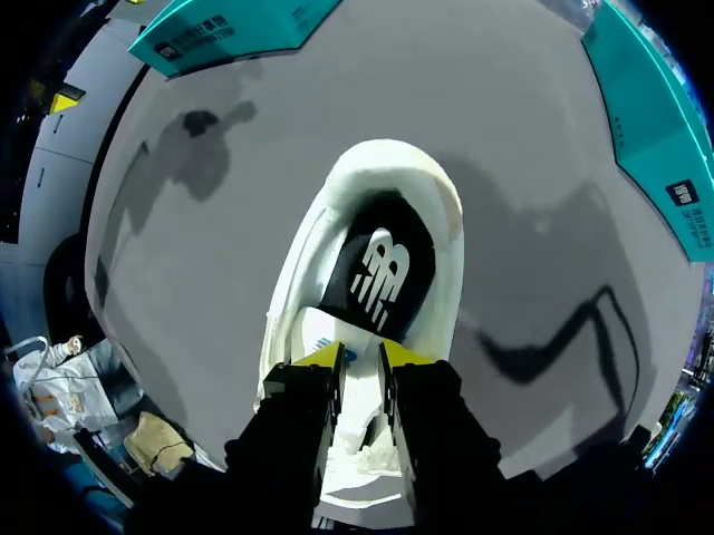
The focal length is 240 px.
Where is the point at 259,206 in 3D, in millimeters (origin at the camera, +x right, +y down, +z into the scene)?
(-95, -47, 201)

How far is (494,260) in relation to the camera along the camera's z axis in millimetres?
167

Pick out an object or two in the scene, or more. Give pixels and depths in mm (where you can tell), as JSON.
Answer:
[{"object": "shoe tongue", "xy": [315, 332], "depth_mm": 111}, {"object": "black insole", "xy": [374, 261]}]

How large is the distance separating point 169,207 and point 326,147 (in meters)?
0.23

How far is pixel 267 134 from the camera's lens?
0.20 meters

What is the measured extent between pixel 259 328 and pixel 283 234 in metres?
0.09

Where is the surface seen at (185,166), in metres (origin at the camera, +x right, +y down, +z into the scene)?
(-0.225, -0.115, 0.224)

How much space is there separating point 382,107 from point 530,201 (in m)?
0.15

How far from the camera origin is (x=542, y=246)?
15.9 centimetres

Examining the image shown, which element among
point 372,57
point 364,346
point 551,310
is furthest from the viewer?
point 372,57

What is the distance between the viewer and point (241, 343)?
203 millimetres

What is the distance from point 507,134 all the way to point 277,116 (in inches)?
8.81

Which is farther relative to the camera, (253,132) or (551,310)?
(253,132)

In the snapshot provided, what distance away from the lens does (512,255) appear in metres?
0.16

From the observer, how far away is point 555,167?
0.509 feet

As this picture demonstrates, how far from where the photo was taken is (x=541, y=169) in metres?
0.16

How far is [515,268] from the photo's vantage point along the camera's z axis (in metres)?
0.16

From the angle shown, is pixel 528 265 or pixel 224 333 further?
pixel 224 333
